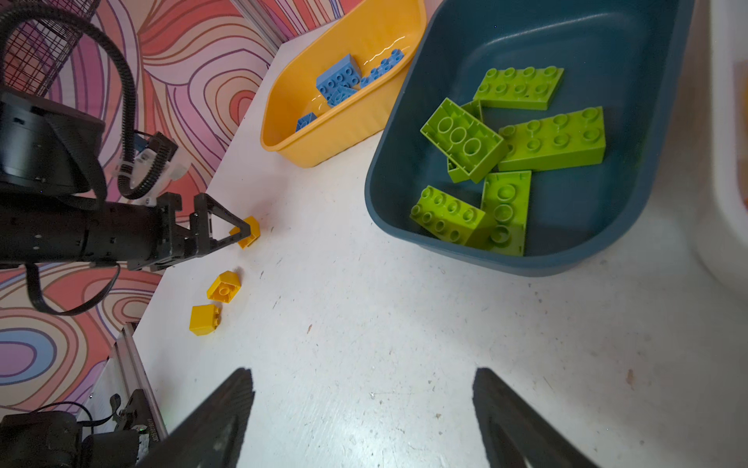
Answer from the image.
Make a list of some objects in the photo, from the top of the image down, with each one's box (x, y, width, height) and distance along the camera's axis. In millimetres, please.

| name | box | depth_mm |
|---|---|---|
| yellow plastic bin | [261, 0, 166, 168] | 403 |
| dark blue plastic bin | [365, 0, 328, 276] | 198 |
| blue toy brick | [361, 49, 43, 40] | 326 |
| blue toy brick | [316, 54, 45, 46] | 376 |
| green toy brick | [474, 66, 90, 44] | 224 |
| blue toy brick | [328, 86, 28, 21] | 389 |
| green toy brick | [421, 98, 87, 85] | 202 |
| green toy brick | [461, 100, 22, 22] | 236 |
| green toy brick | [498, 107, 108, 64] | 180 |
| green toy brick | [446, 158, 23, 25] | 226 |
| green toy brick | [481, 170, 50, 86] | 203 |
| green toy brick | [410, 186, 86, 61] | 200 |

